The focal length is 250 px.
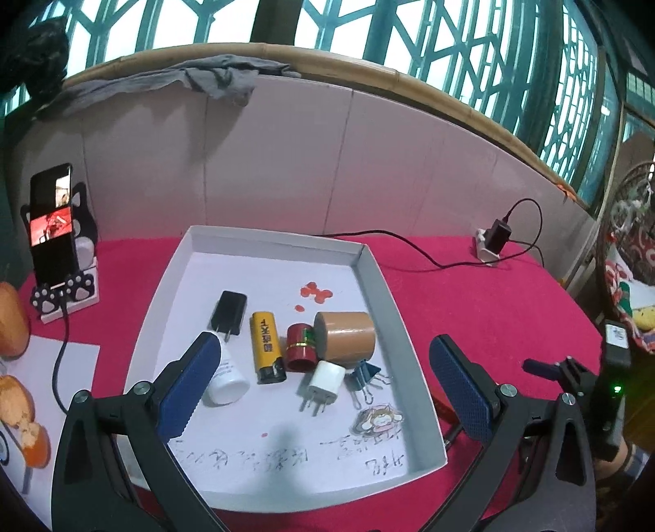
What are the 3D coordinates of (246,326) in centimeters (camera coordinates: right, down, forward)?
(-8.2, 6.2, 25.4)

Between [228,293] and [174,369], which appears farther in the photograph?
[228,293]

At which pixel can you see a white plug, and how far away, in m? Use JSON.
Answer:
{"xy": [325, 378], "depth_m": 0.200}

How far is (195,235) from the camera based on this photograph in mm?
307

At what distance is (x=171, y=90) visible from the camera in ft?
0.70

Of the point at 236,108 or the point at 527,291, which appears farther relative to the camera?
the point at 527,291

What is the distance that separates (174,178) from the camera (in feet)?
0.94

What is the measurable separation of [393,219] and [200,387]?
44.2 cm

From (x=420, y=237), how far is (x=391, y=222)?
0.297ft

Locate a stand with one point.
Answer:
[84, 219]

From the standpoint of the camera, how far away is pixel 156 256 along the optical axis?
11.87 inches

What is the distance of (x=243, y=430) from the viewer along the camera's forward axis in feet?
0.56

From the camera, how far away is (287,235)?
337 millimetres

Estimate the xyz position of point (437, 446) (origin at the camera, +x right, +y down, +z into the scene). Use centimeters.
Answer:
(9.5, 14.9, 15.6)

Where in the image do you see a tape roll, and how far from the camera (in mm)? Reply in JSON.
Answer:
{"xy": [346, 337], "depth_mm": 216}

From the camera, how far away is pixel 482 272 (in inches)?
17.67

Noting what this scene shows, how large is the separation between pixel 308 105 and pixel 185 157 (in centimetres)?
17.9

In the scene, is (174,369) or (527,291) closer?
(174,369)

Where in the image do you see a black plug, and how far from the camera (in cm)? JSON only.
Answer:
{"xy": [229, 307], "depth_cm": 24.3}

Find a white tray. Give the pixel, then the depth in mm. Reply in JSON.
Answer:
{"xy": [380, 286], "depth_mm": 307}

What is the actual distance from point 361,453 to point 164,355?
20.4 cm

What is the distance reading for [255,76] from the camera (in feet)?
0.78

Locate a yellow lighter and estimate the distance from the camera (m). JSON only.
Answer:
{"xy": [267, 346], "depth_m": 0.227}
